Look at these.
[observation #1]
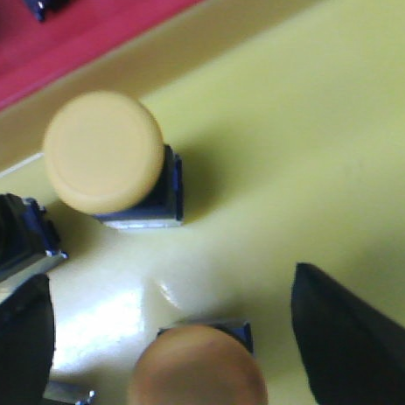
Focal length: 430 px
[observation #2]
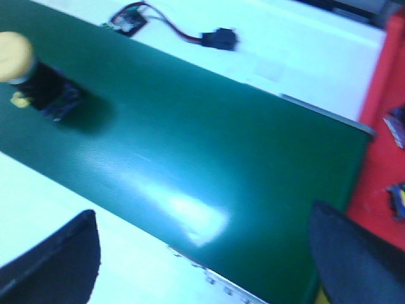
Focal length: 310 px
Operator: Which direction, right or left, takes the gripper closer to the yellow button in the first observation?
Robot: Left.
